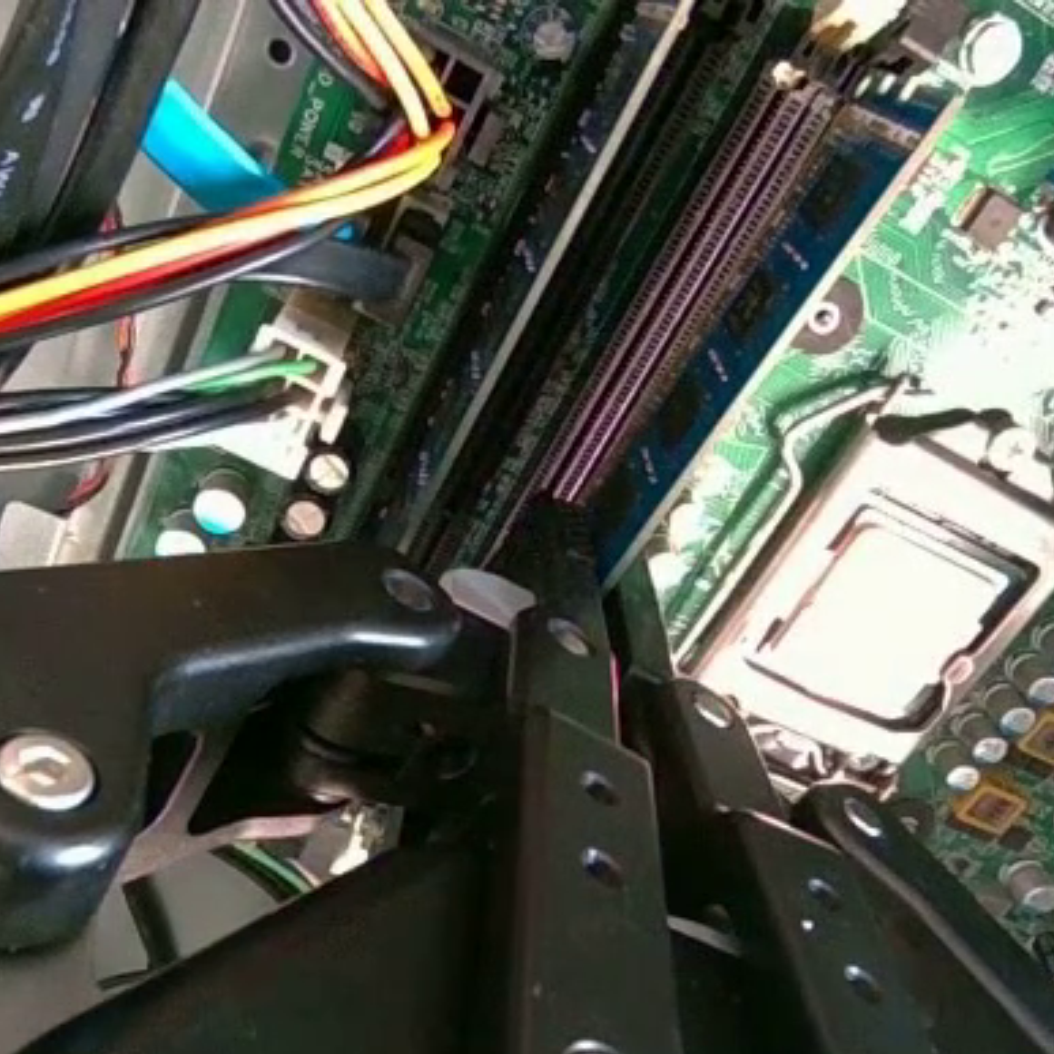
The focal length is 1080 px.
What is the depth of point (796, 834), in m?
0.105
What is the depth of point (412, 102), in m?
0.113
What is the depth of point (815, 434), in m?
0.169
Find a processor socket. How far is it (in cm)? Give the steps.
Position in the image: (921, 559)
Edge pixels: (784, 726), (990, 472)
Size in pixels = √((990 − 784)² + (726 − 472)²) = 327 px
True size ≈ 5.5 cm
Distance = focal length × true size ÷ size in pixels = 1080 × 5.5 ÷ 327 = 18.2 cm
